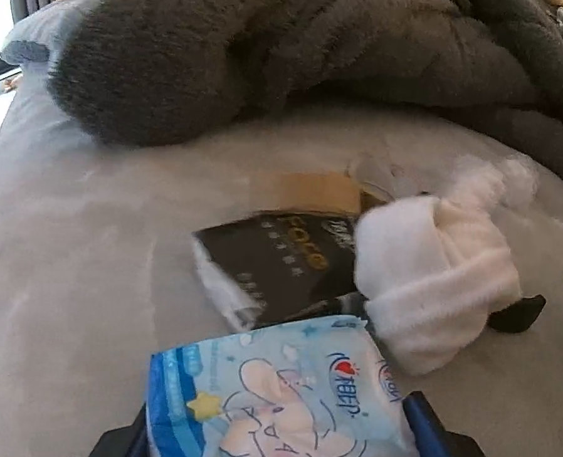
How much distance separates the camera from the black tissue pack at pixel <278, 261>? In inches, please. Answer in a sentence. Answer: In this image, the depth of the black tissue pack at pixel <278, 261> is roughly 6.0 in.
Under 11 in from the camera, the grey bed at pixel <71, 268>? Answer yes or no. Answer: yes
What's the camera's distance to the heaped dark grey blanket at pixel <291, 36>? In inches, please. Answer in a sentence. Answer: The distance from the camera to the heaped dark grey blanket at pixel <291, 36> is 9.1 in.
Where along the depth axis is the spot at pixel <457, 436>, counting from the camera? In inches, please. Answer in a sentence. Answer: In camera coordinates, the spot at pixel <457, 436> has a depth of 3.2 in.
